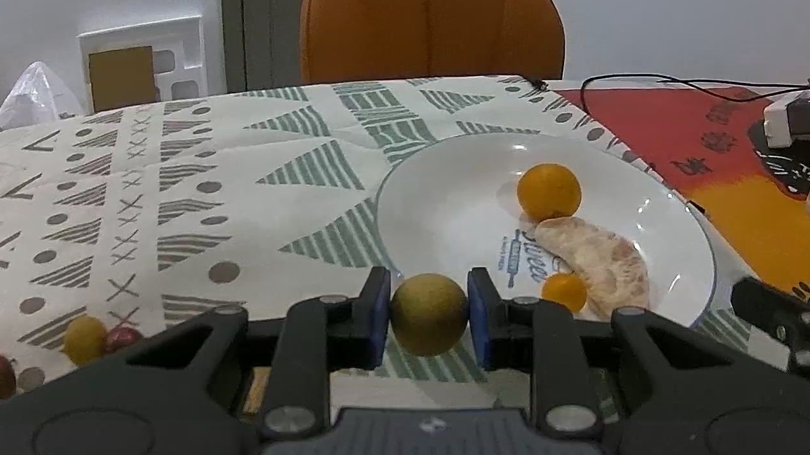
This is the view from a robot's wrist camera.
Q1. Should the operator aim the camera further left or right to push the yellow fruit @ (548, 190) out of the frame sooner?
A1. left

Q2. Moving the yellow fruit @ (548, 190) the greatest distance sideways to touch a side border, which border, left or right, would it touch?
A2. left

